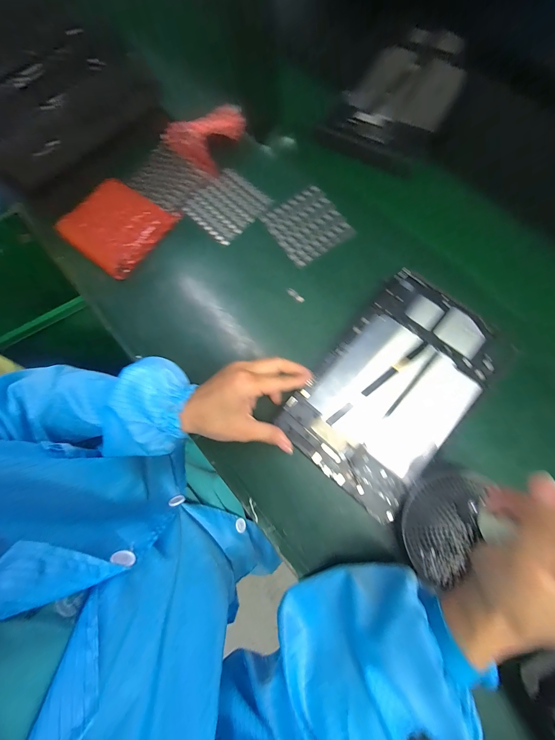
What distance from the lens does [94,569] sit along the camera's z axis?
0.200m

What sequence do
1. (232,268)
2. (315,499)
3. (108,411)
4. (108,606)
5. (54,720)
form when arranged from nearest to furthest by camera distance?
(54,720) < (108,606) < (108,411) < (315,499) < (232,268)

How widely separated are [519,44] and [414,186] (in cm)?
45.4

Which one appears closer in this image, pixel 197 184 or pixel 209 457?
pixel 209 457

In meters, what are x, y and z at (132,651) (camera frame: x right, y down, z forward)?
(-0.107, 0.209, 0.198)

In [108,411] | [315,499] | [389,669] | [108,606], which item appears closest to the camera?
[389,669]

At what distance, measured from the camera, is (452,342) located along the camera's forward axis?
0.296 meters

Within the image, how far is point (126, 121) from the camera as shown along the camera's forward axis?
39.0 centimetres

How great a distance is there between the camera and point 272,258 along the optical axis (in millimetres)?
367

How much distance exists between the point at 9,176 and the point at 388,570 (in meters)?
0.644

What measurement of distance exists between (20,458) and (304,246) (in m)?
0.382

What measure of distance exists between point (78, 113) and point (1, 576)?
20.34 inches

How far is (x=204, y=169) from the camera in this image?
1.332 feet

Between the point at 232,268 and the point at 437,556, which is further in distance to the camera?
the point at 232,268

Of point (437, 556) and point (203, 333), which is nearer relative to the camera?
point (437, 556)

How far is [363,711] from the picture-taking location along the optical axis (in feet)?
0.655

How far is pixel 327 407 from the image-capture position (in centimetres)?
29.1

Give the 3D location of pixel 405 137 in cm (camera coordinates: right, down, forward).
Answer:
(18.1, -33.0, 37.8)

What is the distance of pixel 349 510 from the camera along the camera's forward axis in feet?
0.977

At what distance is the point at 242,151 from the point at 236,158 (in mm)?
14

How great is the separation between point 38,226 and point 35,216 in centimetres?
1.4

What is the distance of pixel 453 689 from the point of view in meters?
0.168

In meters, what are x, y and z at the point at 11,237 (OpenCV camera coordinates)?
(-0.638, -0.318, 0.639)
